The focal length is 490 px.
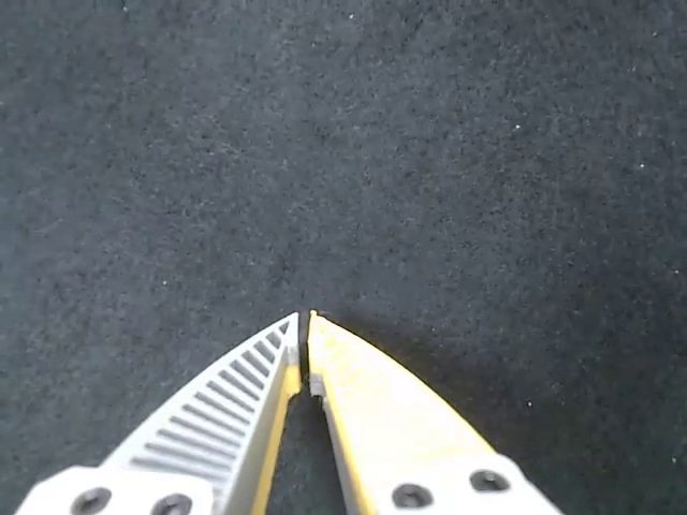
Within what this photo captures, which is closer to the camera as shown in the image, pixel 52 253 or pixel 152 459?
pixel 152 459

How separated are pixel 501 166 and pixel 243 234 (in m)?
0.075

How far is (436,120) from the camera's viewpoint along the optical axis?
0.459ft

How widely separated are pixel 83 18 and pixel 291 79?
64mm

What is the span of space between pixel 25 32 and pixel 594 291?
0.177 metres

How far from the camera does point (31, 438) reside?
0.409 feet

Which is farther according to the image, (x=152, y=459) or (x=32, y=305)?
(x=32, y=305)

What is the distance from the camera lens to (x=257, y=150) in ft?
0.451

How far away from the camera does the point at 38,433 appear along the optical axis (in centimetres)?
12.4

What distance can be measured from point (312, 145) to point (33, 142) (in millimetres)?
78

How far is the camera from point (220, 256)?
0.432ft

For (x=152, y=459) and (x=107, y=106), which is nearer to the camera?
(x=152, y=459)

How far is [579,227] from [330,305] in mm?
72

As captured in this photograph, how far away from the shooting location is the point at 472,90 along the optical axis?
5.55 inches

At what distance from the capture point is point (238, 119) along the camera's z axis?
0.140 m

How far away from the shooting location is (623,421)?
12.7 centimetres

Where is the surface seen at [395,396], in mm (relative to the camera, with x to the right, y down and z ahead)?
(12, 27, 92)

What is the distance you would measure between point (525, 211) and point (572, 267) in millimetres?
20

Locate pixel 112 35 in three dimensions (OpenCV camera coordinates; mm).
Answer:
(-64, -63, 143)

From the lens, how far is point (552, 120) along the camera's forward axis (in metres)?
0.140

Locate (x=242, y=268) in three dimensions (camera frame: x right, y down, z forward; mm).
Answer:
(-24, 4, 132)
